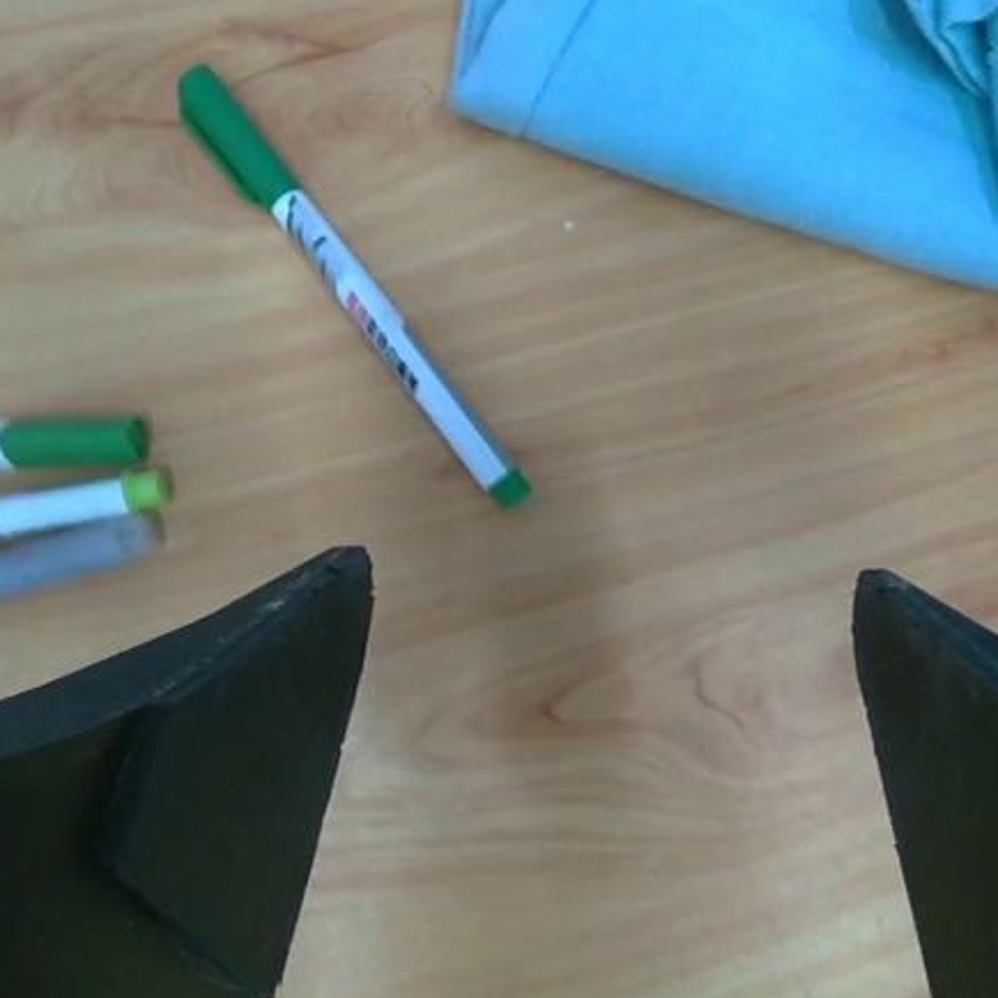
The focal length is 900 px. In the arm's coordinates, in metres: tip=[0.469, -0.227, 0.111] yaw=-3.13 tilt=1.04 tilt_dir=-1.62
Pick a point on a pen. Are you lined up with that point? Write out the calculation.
Pen: at (380, 332)
Going straight down, the gripper lands at: (575, 591)
Gap right in the image ≈ -0.053 m
Gap up in the image ≈ 0.064 m
Image right, in the arm's axes = (cos(yaw), sin(yaw)) = (cos(-3.13), sin(-3.13)) = (-1.000, -0.012)
Image up, in the arm's axes = (-sin(yaw), cos(yaw)) = (0.012, -1.000)
Move = gap right × image right + gap up × image up = -0.053 × (-1.000, -0.012) + 0.064 × (0.012, -1.000) = (0.054, -0.063) m
Target = tip + move = (0.469, -0.227) + (0.054, -0.063) = (0.523, -0.290) m
Length of the move = √(0.054² + (-0.063)²) = 0.083 m
Lined up (within 0.02 m)? 0.083 ≥ 0.02, so no
